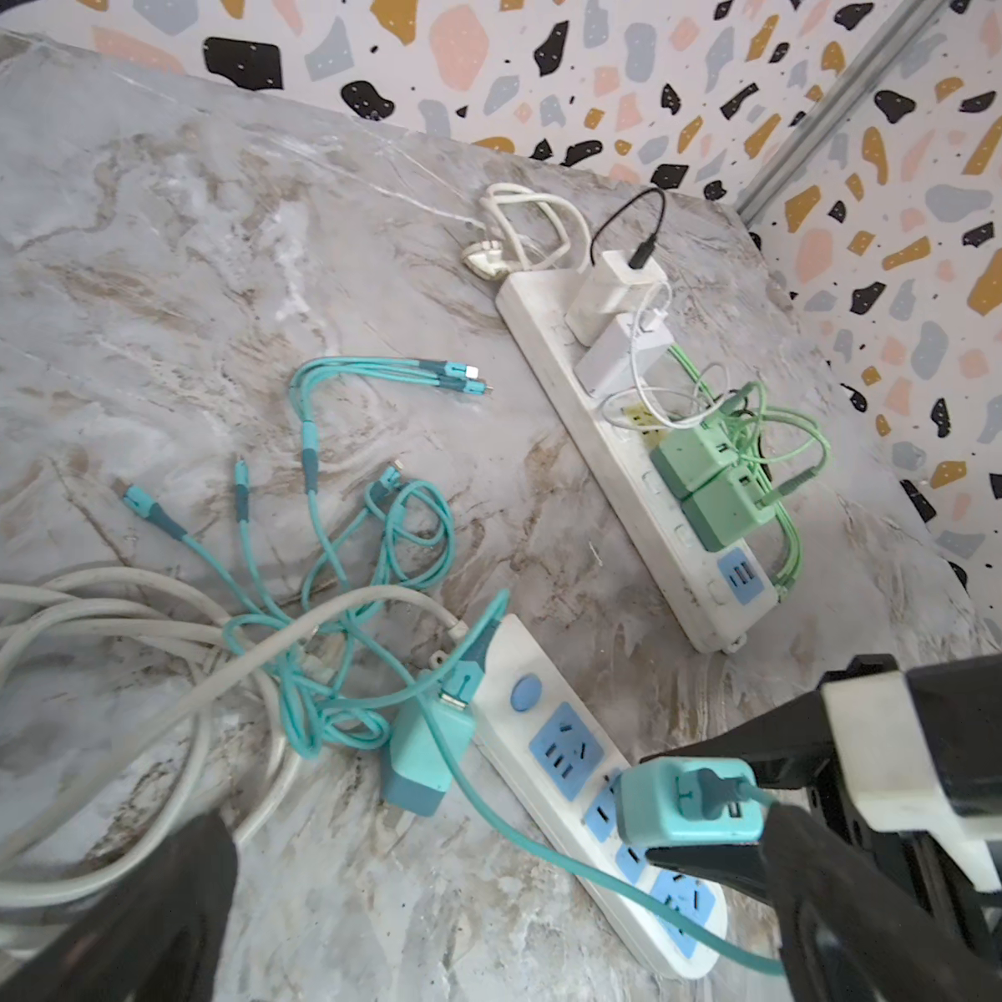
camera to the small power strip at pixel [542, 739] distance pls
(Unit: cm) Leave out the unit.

28.3

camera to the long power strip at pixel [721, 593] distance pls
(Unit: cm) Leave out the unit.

38.6

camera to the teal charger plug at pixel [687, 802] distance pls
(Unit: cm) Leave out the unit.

19.3

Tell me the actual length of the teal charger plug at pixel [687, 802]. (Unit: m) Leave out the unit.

0.055

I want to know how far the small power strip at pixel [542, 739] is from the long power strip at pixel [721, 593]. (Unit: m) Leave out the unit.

0.175

